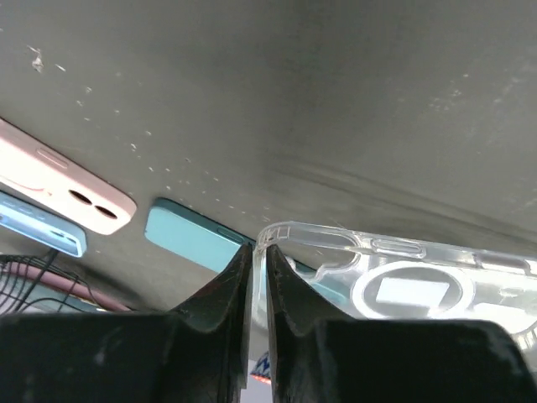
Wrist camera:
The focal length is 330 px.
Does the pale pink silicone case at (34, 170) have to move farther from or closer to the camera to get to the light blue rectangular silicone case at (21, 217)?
Farther

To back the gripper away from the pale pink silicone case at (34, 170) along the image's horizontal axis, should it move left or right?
Right

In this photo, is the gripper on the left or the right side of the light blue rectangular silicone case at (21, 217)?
Right

